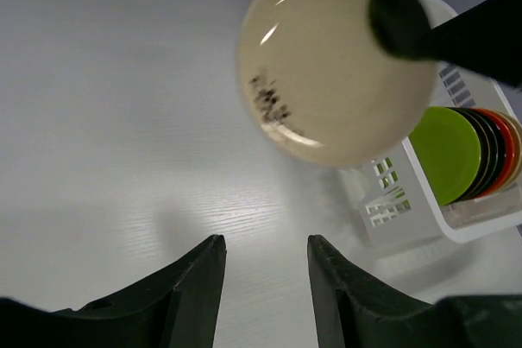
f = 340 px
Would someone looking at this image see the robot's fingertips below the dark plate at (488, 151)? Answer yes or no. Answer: yes
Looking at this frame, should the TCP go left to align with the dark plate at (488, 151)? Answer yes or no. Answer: no
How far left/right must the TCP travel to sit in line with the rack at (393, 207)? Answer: right: 15.3 centimeters
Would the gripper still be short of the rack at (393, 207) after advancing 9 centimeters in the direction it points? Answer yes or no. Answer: yes
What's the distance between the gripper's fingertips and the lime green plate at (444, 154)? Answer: 41.5 centimeters
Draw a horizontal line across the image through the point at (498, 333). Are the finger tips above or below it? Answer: above
